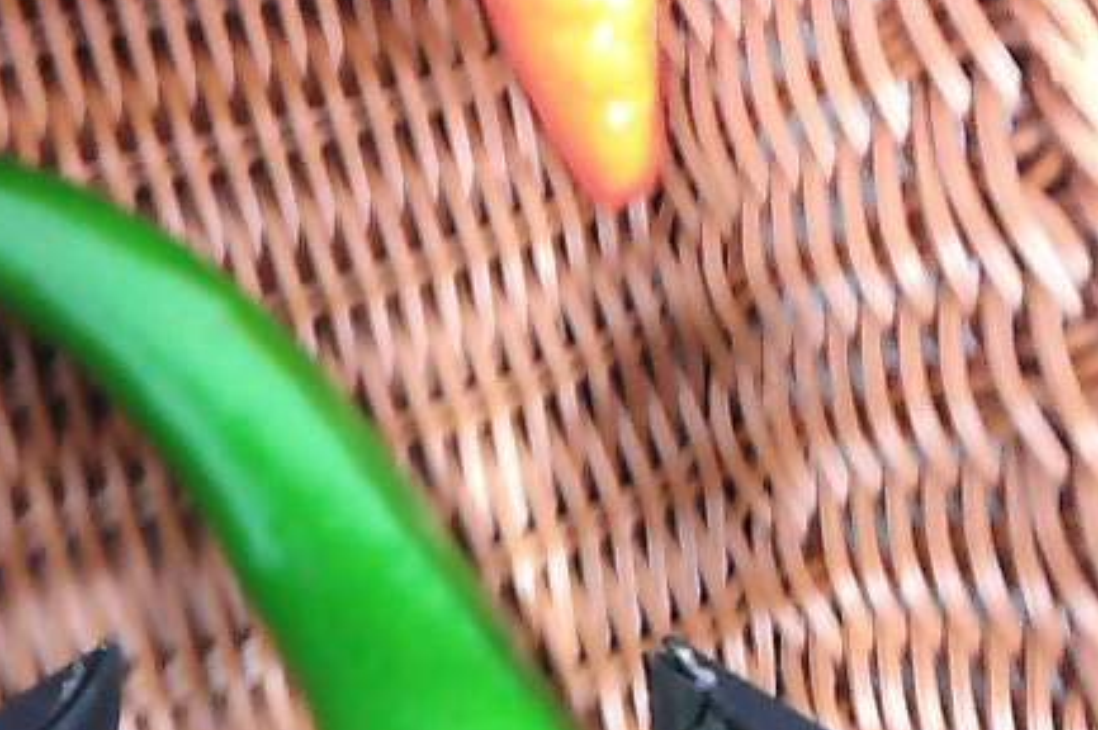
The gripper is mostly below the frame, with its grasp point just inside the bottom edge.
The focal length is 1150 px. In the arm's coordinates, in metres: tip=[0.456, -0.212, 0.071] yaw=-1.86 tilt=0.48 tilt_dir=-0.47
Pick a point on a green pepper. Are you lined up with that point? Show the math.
Green pepper: pixel (323, 525)
Going straight down, the gripper lands at: (390, 713)
Error right in the image ≈ -0.008 m
Error up in the image ≈ 0.021 m
Image right, in the arm's axes = (cos(yaw), sin(yaw)) = (cos(-1.86), sin(-1.86)) = (-0.285, -0.958)
Image up, in the arm's axes = (-sin(yaw), cos(yaw)) = (0.958, -0.285)
Move = error right × image right + error up × image up = -0.008 × (-0.285, -0.958) + 0.021 × (0.958, -0.285) = (0.022, 0.002) m
Goal = tip + move = (0.456, -0.212) + (0.022, 0.002) = (0.478, -0.210) m
Length of the move = √(0.022² + 0.002²) = 0.022 m
Lined up (within 0.02 m)? 0.022 ≥ 0.02, so no
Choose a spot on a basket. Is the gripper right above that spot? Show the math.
Basket: pixel (878, 345)
Going straight down, the gripper lands at: (390, 713)
Error right in the image ≈ 0.063 m
Error up in the image ≈ 0.045 m
Image right, in the arm's axes = (cos(yaw), sin(yaw)) = (cos(-1.86), sin(-1.86)) = (-0.285, -0.958)
Image up, in the arm's axes = (-sin(yaw), cos(yaw)) = (0.958, -0.285)
Move = error right × image right + error up × image up = 0.063 × (-0.285, -0.958) + 0.045 × (0.958, -0.285) = (0.025, -0.073) m
Goal = tip + move = (0.456, -0.212) + (0.025, -0.073) = (0.481, -0.285) m
Length of the move = √(0.025² + (-0.073)²) = 0.077 m
Lined up (within 0.02 m)? 0.077 ≥ 0.02, so no
